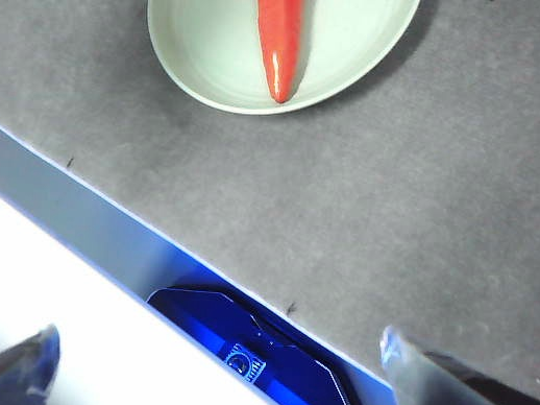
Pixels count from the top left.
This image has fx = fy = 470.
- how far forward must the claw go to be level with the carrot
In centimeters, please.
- 24.2 centimeters
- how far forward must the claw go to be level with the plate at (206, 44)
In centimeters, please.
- 29.0 centimeters
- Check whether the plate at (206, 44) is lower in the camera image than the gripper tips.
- No
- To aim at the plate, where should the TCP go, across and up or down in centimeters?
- 1.4 centimeters left, 8.8 centimeters up
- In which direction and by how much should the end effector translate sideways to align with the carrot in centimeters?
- 3.9 centimeters right
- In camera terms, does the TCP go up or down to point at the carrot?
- Up
